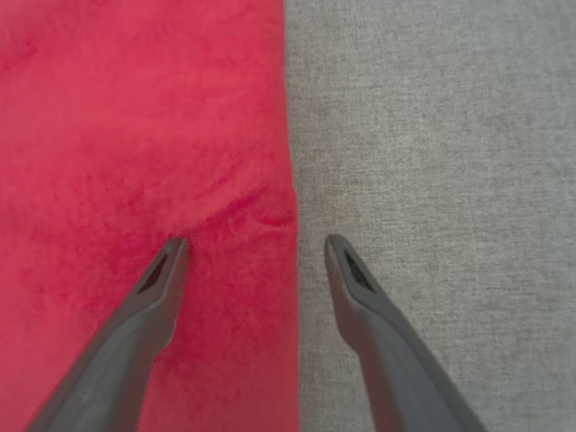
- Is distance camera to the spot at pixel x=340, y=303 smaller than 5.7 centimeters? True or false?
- False.
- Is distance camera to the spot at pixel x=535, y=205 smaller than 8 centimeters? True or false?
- False.
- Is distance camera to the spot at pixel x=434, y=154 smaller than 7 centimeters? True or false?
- False.
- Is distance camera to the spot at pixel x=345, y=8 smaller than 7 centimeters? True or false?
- False.
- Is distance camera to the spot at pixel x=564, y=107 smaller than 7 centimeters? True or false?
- False.
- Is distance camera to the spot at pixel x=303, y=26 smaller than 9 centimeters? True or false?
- False.
